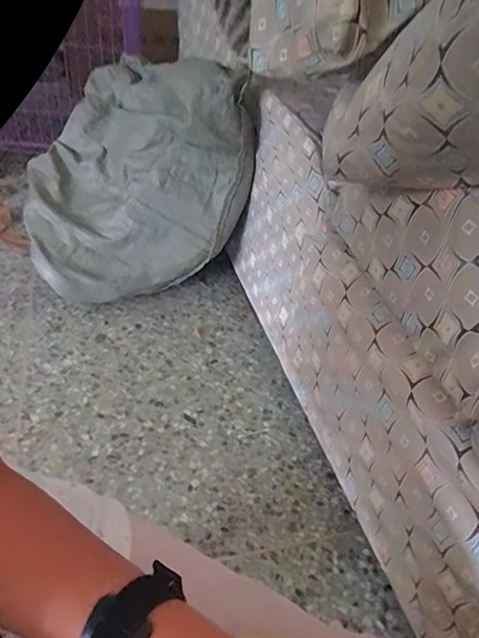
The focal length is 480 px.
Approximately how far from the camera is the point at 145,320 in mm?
1228

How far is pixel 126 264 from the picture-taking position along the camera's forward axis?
1181 mm

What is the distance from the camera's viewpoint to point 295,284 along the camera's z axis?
94.5 cm

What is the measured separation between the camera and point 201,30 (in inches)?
53.14

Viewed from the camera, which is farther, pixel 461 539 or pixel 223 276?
pixel 223 276

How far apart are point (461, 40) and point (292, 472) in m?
0.790

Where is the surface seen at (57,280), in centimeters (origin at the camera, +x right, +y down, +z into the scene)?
(-42.7, -9.1, 112.2)

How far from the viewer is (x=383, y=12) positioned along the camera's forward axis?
1.805ft

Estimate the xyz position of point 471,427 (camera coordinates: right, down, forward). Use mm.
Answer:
(260, 122, 535)

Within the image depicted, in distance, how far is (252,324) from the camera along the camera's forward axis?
1.249m

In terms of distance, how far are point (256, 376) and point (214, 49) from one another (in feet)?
2.829

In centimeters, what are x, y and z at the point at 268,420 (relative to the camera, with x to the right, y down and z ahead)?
(6.4, 22.3, 104.8)

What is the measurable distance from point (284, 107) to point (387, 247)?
1.430 ft

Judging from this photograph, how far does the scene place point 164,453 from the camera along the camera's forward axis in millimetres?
959

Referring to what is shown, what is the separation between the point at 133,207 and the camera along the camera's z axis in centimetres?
114.1

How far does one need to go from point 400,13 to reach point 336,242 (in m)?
0.352

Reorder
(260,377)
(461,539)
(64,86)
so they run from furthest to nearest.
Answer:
1. (64,86)
2. (260,377)
3. (461,539)

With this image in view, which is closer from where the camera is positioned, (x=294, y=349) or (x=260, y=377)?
(x=294, y=349)

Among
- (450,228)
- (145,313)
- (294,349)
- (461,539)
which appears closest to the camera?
(450,228)

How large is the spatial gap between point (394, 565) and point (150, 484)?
0.445m

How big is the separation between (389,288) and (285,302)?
364 millimetres

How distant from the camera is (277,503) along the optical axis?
90.2 cm

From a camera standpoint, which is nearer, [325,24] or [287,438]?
[325,24]
